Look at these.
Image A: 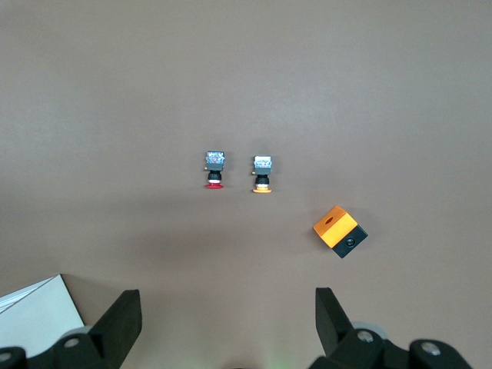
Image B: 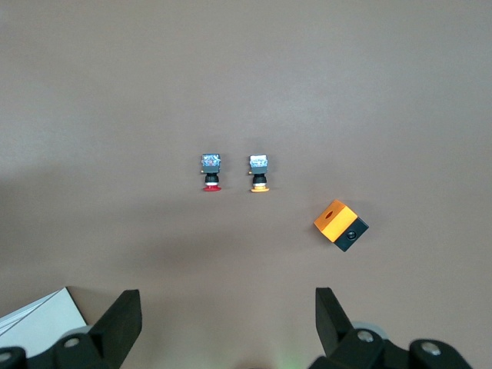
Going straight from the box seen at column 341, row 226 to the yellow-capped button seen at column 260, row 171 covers 19.5 cm.
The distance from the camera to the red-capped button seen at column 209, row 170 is 61.8 cm.
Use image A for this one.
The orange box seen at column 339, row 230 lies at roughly 58.5 cm from the camera.
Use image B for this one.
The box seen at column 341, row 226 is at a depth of 58.3 cm.
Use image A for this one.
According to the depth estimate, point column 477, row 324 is 68.9 cm from the camera.
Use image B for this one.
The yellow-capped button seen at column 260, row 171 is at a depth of 61.8 cm.
